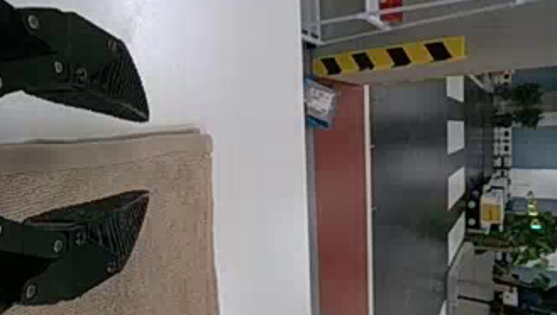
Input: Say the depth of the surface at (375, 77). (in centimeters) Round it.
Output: 233 centimeters
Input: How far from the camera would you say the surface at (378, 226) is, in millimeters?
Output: 3245 millimeters
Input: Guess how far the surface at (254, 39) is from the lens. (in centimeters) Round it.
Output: 39 centimeters
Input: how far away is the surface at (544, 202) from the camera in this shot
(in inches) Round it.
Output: 489 inches
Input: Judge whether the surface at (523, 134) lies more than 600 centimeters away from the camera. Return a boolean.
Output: true
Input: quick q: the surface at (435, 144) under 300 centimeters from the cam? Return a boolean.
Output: false
